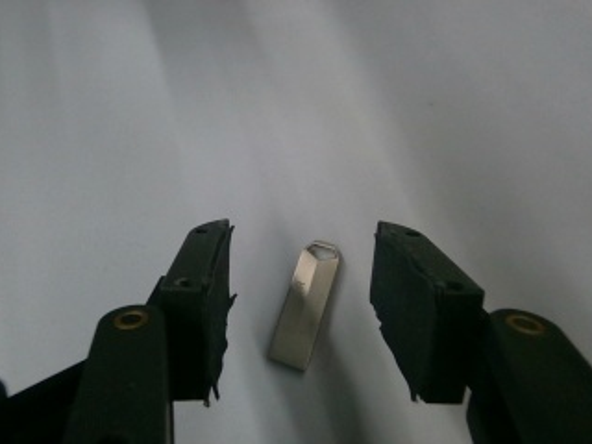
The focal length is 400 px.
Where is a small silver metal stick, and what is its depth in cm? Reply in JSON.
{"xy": [304, 306], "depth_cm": 12.3}
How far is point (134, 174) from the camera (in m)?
0.154
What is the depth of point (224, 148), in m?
0.153
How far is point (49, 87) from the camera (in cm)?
17.7
